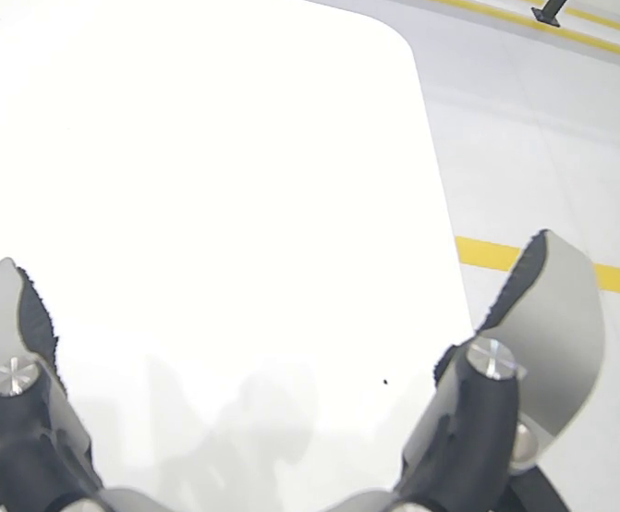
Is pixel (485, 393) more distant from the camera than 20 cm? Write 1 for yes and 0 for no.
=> 0
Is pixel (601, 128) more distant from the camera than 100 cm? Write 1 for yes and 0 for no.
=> 1
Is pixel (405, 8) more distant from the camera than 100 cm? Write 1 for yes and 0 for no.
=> 1
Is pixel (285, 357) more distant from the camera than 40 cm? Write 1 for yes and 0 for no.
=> 0
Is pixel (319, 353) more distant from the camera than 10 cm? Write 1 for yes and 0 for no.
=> 1
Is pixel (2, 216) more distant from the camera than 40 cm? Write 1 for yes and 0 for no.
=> 0
